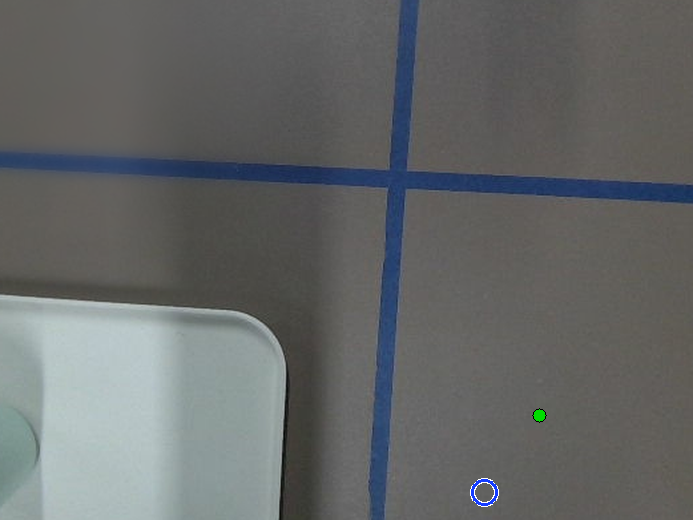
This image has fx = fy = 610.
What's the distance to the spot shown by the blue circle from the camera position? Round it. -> 36 cm
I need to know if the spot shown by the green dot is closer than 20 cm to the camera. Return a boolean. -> false
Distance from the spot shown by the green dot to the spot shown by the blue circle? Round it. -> 5 cm
